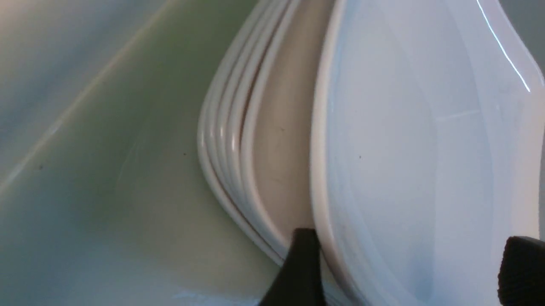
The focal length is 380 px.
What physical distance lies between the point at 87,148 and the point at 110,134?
0.010 meters

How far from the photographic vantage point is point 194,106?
0.176 meters

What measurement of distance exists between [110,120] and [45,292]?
68 mm

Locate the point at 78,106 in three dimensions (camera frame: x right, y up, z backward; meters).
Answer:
(-0.076, 0.020, -0.150)

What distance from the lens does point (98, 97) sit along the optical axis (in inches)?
6.10

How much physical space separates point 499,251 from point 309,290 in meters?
0.057

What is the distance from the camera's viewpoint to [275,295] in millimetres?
82

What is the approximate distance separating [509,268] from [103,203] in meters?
0.140

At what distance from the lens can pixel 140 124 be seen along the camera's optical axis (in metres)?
0.165

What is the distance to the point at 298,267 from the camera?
0.092 meters

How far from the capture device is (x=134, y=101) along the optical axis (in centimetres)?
16.3

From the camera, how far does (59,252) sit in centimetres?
14.4

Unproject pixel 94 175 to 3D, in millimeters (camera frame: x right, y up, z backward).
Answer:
(-71, -7, -153)

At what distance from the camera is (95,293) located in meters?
0.150

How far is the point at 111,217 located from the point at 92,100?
0.047m

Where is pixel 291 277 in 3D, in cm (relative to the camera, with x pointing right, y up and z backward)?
(0.4, -2.8, -8.9)

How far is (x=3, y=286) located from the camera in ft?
0.436
